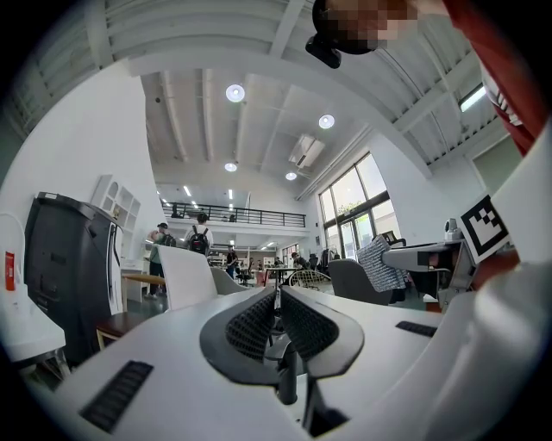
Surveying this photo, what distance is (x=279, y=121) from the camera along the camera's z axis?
13.553 feet

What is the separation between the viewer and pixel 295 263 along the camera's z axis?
3644mm

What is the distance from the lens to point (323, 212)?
597.6 cm

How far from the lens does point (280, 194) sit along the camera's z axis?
6.581 m

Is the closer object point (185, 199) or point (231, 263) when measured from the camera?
point (231, 263)

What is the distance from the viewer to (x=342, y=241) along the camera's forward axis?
4.871 metres

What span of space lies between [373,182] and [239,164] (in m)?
5.767

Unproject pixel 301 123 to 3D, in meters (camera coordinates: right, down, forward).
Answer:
(0.969, -3.730, 4.150)

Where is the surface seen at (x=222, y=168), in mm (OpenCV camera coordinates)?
(-2564, -2630, 5755)

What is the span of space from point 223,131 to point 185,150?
6.841ft

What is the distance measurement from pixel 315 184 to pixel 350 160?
1920 millimetres

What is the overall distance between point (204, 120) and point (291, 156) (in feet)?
12.111

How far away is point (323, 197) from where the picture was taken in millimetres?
6083

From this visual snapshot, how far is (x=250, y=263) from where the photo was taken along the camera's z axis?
4600 millimetres

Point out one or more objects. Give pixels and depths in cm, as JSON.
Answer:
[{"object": "scrubber", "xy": [381, 263], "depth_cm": 17.5}]

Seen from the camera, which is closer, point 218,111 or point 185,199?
point 218,111

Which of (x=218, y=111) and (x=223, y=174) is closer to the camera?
(x=218, y=111)

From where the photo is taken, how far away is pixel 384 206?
3321 mm
